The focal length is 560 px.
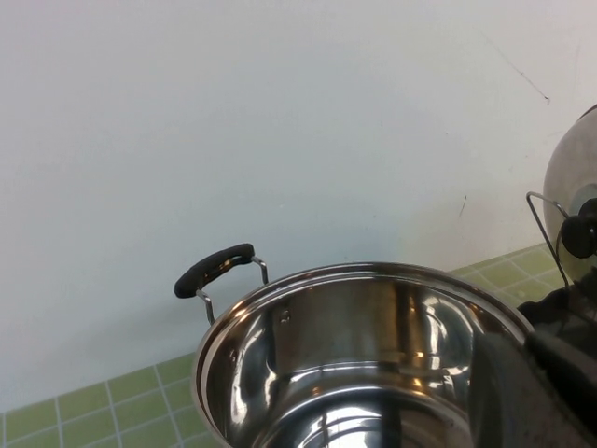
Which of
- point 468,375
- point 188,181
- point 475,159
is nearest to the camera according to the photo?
point 468,375

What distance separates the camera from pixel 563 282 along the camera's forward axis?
68.4 centimetres

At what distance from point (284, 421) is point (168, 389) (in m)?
0.170

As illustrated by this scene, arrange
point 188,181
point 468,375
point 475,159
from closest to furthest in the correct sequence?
point 468,375, point 188,181, point 475,159

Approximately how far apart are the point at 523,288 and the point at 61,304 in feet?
1.708

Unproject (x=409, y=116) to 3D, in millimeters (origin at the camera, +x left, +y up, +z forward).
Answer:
(-124, 125, 609)

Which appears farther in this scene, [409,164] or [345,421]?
[409,164]

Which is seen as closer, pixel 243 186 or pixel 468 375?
pixel 468 375

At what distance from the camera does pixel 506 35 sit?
60.5cm

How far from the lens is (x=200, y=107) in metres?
0.525

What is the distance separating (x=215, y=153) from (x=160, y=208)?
76 mm

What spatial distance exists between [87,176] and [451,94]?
0.386 m

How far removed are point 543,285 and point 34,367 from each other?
0.580 metres

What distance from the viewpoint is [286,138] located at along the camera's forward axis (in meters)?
0.569

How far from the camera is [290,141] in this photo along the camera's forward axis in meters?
0.572

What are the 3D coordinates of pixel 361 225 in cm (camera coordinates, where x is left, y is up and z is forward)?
(-7.7, 0.7, 64.9)

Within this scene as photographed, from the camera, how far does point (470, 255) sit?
0.727 metres

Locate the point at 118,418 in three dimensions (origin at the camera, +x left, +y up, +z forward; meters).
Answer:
(0.176, -0.186, 0.565)

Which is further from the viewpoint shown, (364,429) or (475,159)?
(475,159)

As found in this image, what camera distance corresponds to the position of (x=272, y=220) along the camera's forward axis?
1.987 feet

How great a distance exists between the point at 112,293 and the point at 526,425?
1.792 feet

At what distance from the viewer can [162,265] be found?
22.95 inches

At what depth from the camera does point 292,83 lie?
0.545 m
